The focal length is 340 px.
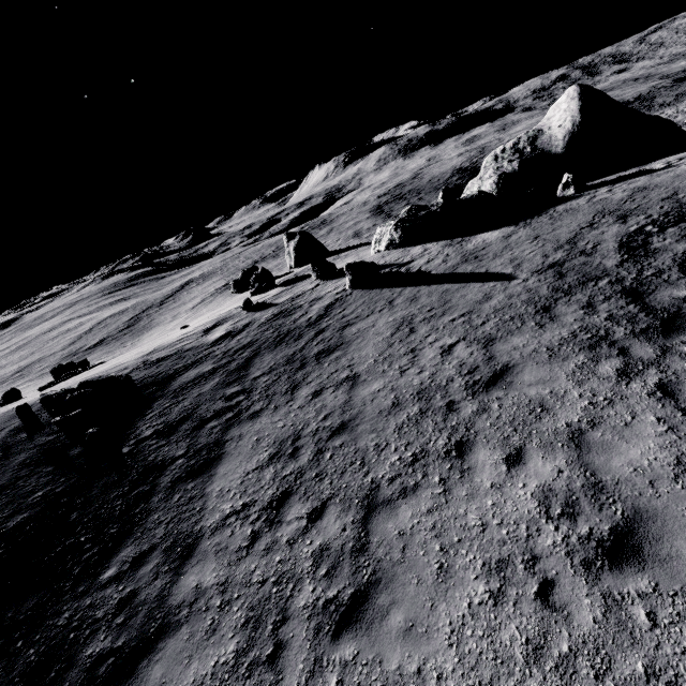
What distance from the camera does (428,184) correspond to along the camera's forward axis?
67188 millimetres

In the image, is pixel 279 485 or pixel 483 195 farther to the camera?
pixel 483 195

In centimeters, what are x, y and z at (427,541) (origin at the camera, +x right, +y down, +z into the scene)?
(145, 344, 593)

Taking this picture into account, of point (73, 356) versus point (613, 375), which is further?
point (73, 356)

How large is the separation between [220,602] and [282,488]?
2.36 m

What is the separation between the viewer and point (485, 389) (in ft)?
27.7

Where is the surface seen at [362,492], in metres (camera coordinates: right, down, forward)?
(0.42, 3.14, 7.19)

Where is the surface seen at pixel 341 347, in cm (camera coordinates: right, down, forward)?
(-6, 18, 1265)

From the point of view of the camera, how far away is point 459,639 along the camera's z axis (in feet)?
15.4

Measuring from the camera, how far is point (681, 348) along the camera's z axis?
293 inches

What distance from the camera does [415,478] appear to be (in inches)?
277

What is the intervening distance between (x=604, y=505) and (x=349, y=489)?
4.47 m

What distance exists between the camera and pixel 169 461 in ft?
33.1

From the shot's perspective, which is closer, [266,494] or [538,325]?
[266,494]

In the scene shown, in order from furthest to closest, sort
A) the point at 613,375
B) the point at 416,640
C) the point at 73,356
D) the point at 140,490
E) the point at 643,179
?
the point at 73,356 → the point at 643,179 → the point at 140,490 → the point at 613,375 → the point at 416,640

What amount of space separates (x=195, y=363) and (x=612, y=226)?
1849 centimetres

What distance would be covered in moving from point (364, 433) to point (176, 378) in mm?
10250

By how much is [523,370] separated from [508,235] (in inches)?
421

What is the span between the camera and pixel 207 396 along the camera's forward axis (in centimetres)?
1271

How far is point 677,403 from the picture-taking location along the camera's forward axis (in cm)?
644

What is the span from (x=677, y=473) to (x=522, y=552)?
9.27 feet

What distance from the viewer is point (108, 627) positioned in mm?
6500

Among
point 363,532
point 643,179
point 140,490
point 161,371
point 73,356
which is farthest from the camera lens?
point 73,356
